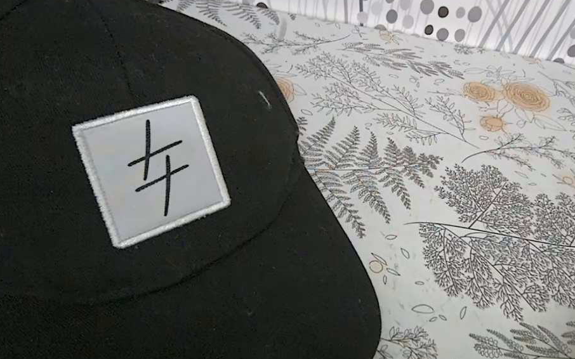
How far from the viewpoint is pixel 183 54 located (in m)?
0.21

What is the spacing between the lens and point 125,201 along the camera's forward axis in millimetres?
184

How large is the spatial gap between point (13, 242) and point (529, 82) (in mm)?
378

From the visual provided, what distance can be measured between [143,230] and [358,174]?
0.14 m

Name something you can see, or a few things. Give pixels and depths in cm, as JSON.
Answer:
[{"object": "black cap", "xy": [98, 148], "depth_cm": 18.1}]

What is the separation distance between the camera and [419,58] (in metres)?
0.38

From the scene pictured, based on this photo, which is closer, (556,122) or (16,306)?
(16,306)

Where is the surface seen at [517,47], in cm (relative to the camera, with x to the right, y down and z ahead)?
(24.0, -12.8, 41.2)

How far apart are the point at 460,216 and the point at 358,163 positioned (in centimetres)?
7.3

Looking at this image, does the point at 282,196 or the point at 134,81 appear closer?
the point at 134,81

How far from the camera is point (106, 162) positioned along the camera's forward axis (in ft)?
0.60

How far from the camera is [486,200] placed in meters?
0.26

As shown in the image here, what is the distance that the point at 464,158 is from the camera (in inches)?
11.32

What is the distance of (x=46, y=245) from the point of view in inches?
7.16

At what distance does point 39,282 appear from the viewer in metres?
0.18

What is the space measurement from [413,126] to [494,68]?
0.13 m

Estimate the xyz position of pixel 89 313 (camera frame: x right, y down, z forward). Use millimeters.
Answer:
(-77, 50, 186)

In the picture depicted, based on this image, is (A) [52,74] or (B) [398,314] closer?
(A) [52,74]
